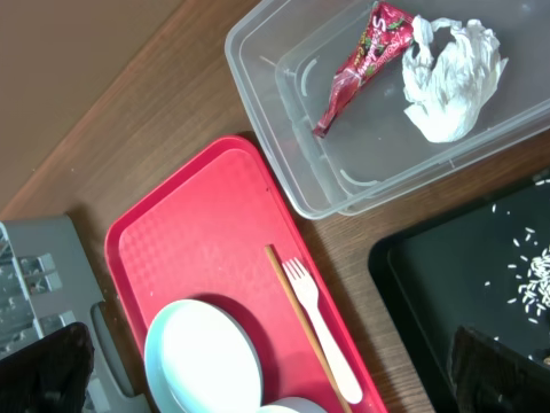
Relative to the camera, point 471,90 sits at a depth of 0.295 m.
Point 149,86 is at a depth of 0.515 m.
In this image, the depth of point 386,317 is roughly 0.367 m.
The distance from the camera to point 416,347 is 0.348 m.
